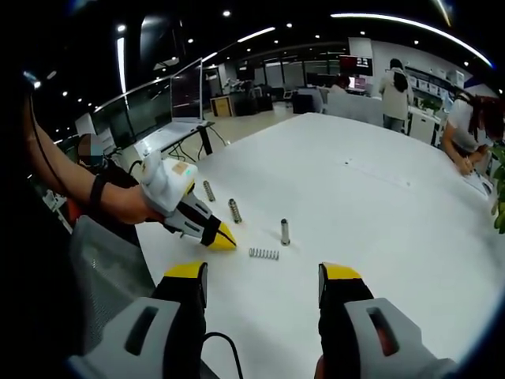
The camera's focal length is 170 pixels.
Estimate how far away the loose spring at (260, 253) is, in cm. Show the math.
Physical size ≈ 5.4 cm
Endpoints: (248, 252), (279, 255)
Apparent size = sqrt((279 - 248)^2 + (255 - 252)^2) = 31 px
Depth = focal length * physical size / apparent size = 170 * 5.4 / 31 = 29.6 cm
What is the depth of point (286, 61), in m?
4.17
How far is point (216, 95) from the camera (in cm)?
488.4
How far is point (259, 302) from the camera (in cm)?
21.0
